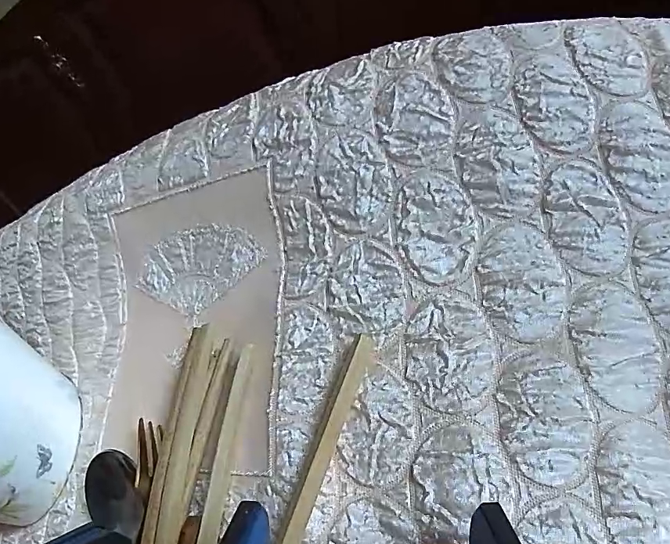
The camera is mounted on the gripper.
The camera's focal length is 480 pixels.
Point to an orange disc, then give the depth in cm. The camera can't see the orange disc from here.
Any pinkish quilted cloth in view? yes
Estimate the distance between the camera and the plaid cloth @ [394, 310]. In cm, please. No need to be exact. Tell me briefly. I don't see a plaid cloth.
